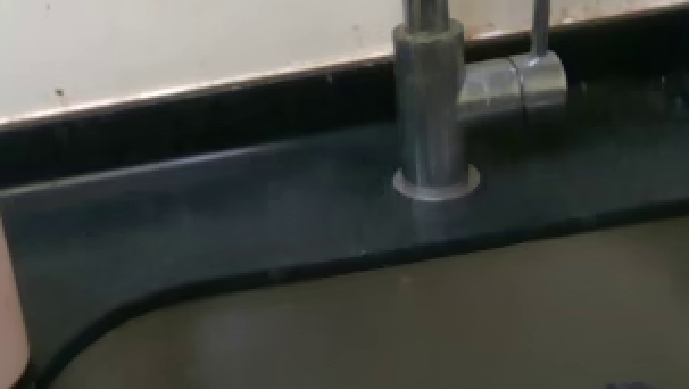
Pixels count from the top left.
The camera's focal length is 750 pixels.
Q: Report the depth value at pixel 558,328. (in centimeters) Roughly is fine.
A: 40cm
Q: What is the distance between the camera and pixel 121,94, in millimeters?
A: 476mm
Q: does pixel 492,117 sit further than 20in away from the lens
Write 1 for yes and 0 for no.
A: 0
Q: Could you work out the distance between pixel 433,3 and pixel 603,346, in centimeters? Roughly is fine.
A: 20cm
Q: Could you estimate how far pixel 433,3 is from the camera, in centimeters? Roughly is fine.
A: 39cm
